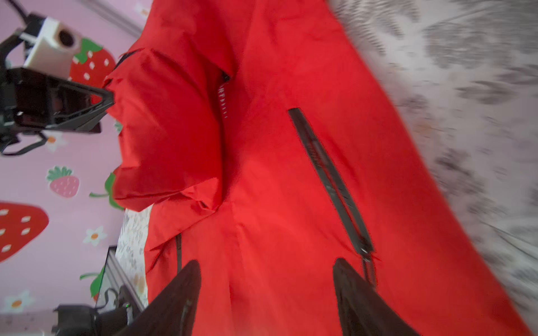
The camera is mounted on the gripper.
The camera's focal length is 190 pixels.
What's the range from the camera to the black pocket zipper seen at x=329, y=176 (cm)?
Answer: 19.4 centimeters.
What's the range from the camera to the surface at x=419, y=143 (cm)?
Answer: 16.9 centimeters.
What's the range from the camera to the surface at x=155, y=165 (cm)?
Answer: 19.8 centimeters.
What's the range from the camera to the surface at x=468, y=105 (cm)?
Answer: 15.2 centimeters.
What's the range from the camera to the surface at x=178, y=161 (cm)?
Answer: 21.9 centimeters.
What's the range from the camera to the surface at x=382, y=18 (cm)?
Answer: 20.7 centimeters.
